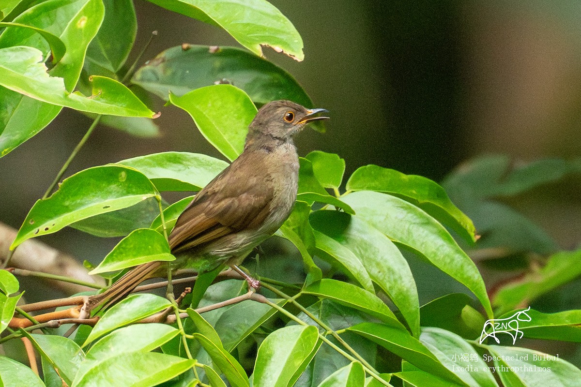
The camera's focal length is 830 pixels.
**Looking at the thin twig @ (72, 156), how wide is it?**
about 0.003 metres

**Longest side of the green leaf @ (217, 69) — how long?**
about 0.099 metres

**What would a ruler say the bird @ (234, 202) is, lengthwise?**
about 0.169 metres

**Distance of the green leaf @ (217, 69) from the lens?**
about 0.504 metres

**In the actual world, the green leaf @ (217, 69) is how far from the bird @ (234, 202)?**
about 0.093 metres

